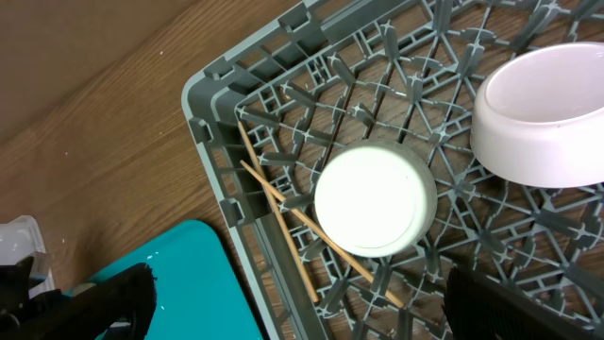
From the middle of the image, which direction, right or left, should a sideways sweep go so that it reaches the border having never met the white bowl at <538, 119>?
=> left
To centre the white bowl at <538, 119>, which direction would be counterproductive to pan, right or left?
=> left
